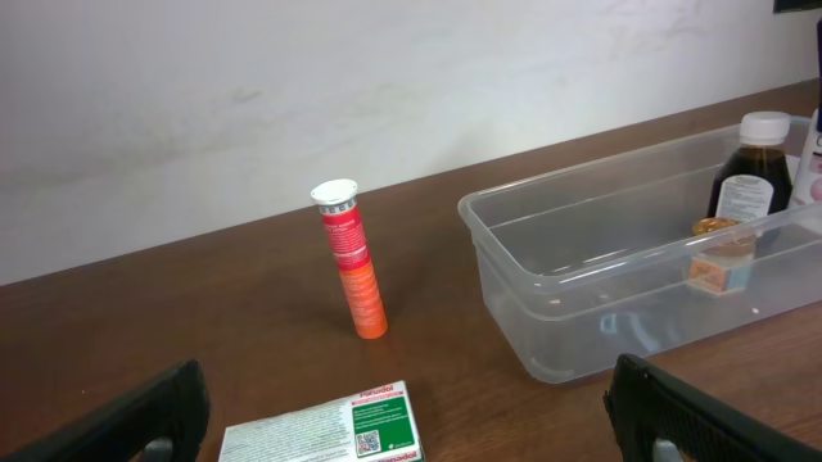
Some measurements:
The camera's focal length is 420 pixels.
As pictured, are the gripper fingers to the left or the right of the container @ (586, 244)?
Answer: left
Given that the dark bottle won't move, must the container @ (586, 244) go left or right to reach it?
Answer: right
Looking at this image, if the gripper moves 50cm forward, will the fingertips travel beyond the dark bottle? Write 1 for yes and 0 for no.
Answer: 1
